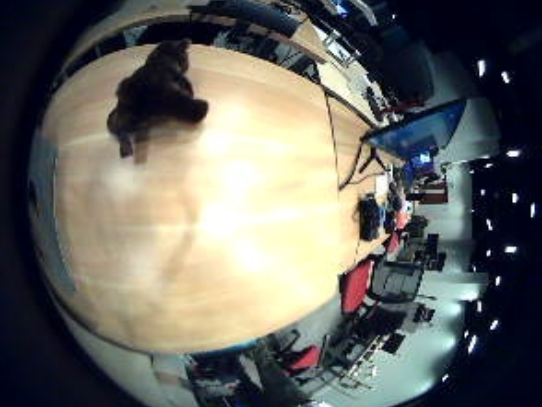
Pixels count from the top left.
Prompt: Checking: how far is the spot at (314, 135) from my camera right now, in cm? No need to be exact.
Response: 35 centimetres

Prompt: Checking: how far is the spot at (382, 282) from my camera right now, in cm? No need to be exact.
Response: 123 centimetres

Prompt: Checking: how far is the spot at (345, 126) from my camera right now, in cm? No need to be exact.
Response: 51 centimetres

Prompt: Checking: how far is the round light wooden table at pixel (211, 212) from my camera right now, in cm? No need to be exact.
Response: 24 centimetres

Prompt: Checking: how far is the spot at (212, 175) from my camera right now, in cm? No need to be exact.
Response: 23 centimetres

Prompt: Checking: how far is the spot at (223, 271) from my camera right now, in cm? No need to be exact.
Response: 25 centimetres

